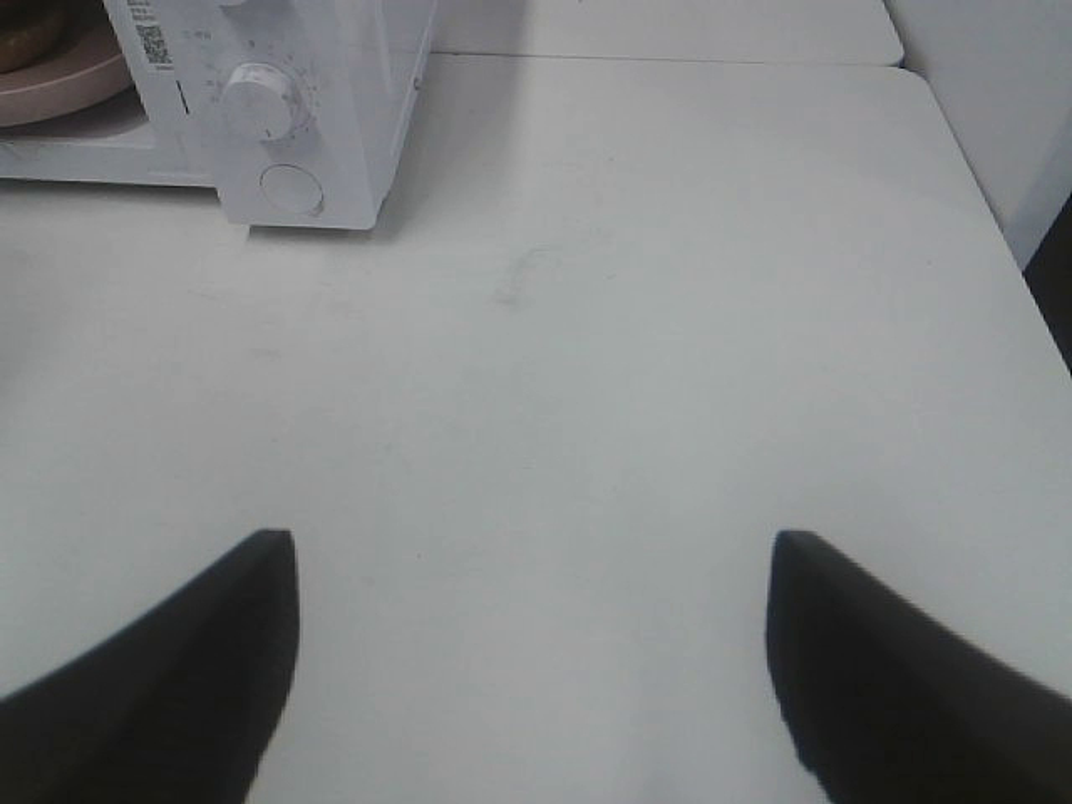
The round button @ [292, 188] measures thirty-six millimetres across.
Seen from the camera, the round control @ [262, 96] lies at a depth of four hundred thirty-six millimetres.
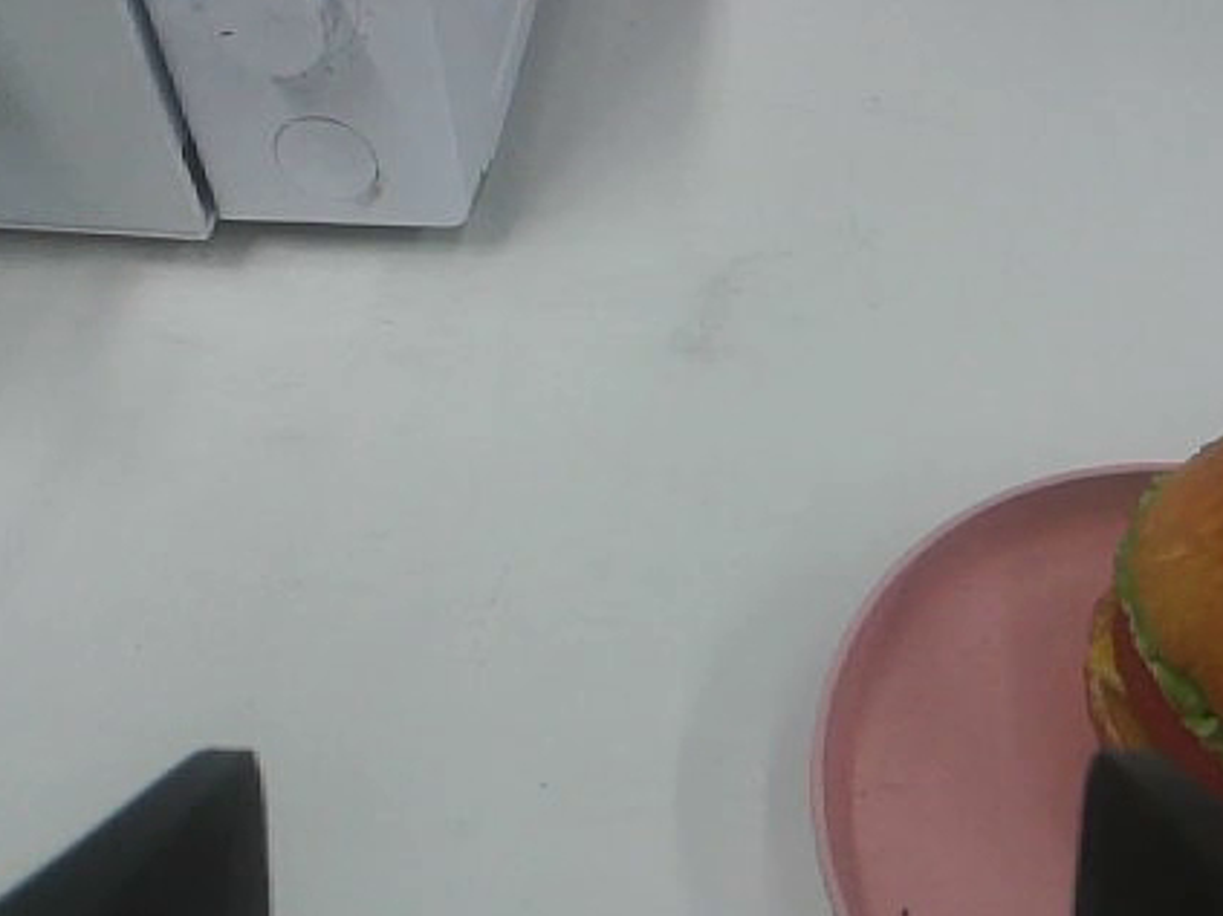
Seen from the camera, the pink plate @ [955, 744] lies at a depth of three hundred ninety-four millimetres.
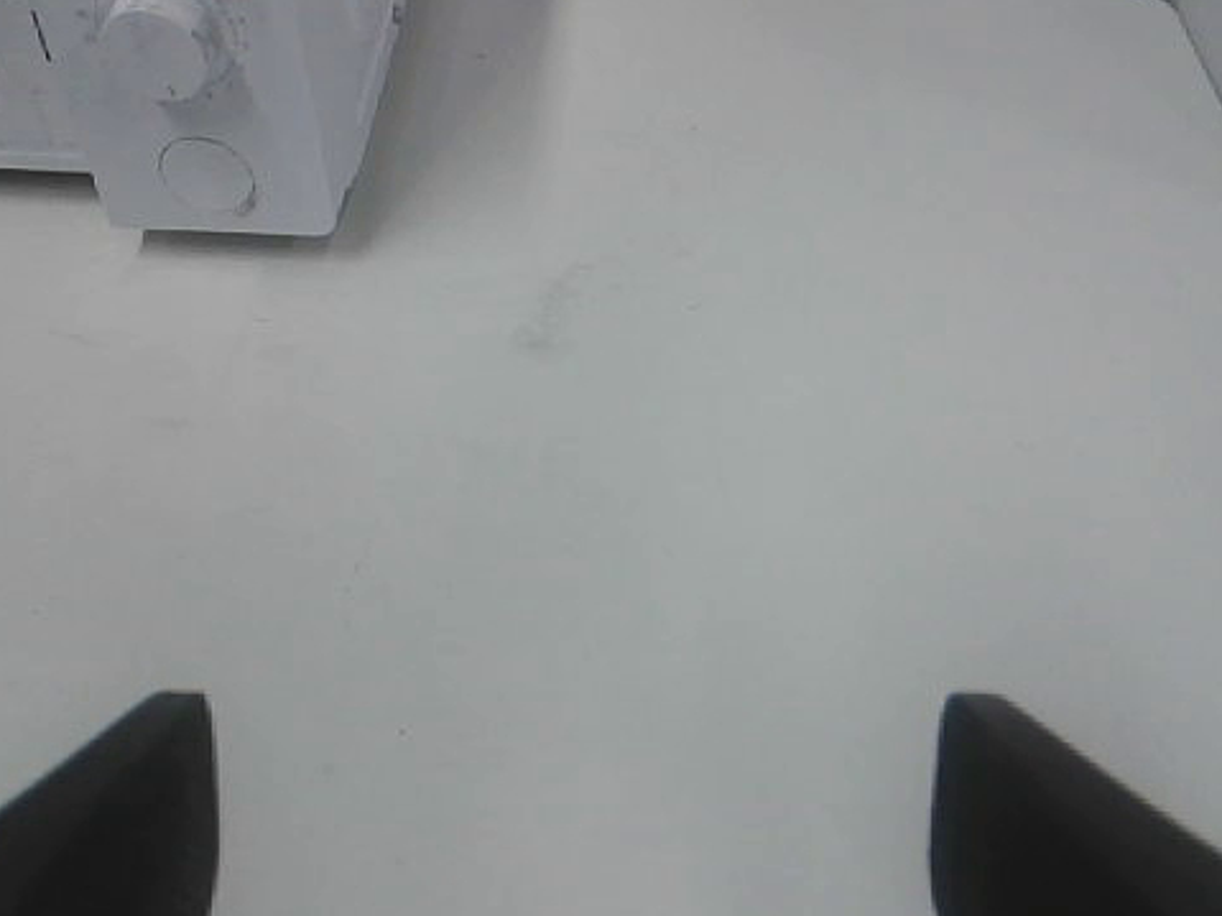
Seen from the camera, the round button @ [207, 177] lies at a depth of five hundred one millimetres.
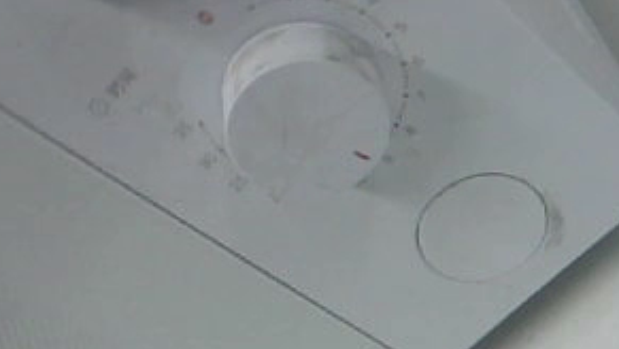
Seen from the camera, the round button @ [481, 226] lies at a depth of two hundred seventy-nine millimetres.
